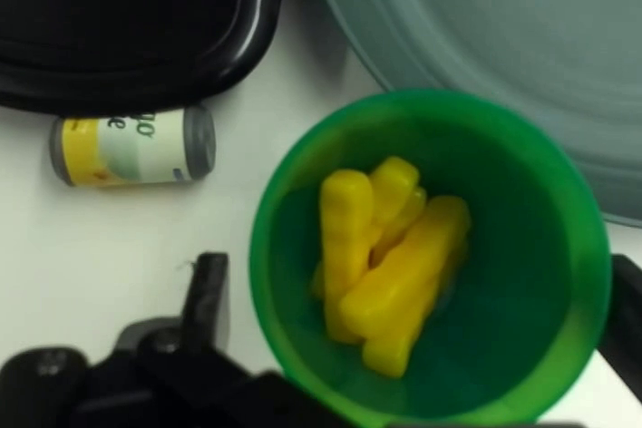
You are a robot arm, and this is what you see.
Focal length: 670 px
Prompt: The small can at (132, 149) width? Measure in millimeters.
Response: 24 mm

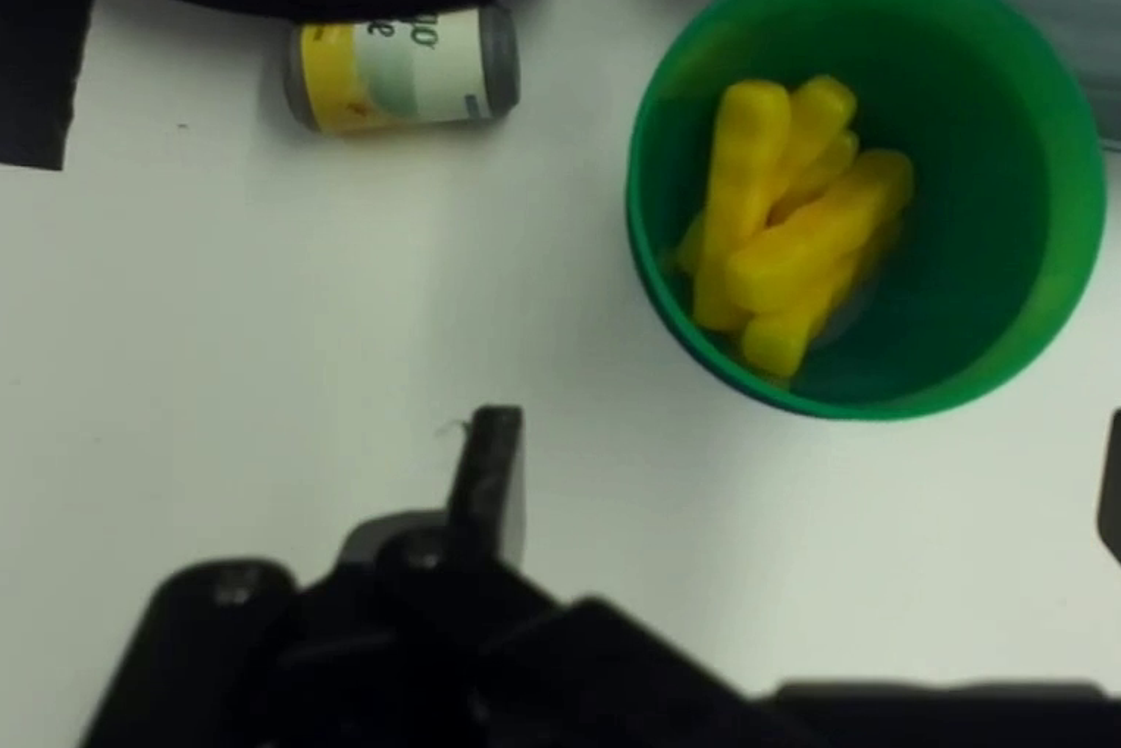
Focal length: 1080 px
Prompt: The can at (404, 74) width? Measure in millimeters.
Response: 26 mm

